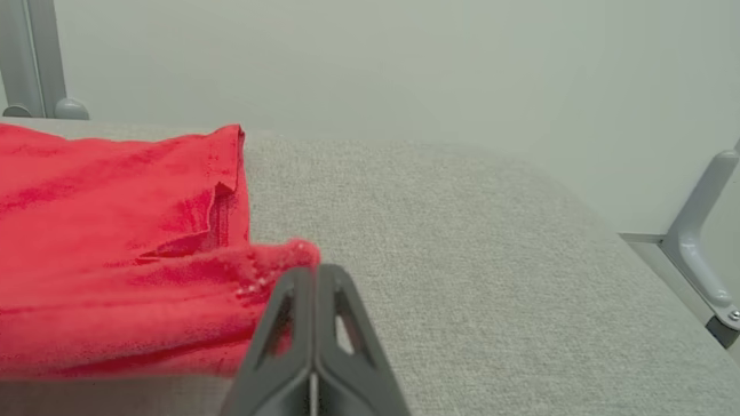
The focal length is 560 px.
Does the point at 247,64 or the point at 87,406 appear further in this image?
the point at 247,64

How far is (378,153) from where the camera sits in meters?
0.43

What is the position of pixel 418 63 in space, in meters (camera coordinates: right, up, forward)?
(0.060, 0.186, 0.755)

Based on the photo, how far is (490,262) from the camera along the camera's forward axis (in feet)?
1.09

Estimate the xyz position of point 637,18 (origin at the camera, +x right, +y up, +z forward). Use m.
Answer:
(0.341, 0.242, 0.785)

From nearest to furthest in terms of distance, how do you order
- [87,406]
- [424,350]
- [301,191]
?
[87,406] < [424,350] < [301,191]

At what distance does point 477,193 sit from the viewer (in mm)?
403

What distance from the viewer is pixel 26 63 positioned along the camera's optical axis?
64.0cm

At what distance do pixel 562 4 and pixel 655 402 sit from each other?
1.969ft

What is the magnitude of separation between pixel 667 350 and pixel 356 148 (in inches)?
9.39

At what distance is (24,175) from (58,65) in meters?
0.46

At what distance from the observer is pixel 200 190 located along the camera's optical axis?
29.2cm

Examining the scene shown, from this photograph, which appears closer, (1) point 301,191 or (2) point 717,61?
(1) point 301,191

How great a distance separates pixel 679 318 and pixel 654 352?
1.90 inches

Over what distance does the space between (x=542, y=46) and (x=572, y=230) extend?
0.45 m

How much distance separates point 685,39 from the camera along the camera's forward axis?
815mm

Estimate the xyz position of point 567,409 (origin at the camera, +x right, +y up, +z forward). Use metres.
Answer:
(0.084, -0.087, 0.251)

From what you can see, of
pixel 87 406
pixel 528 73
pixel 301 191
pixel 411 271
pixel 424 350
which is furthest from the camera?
pixel 528 73

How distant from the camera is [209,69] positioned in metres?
0.70

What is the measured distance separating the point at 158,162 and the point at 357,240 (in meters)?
0.12

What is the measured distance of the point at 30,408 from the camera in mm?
186

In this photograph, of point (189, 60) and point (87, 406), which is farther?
point (189, 60)

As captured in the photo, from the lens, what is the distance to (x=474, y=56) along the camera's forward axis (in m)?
0.77
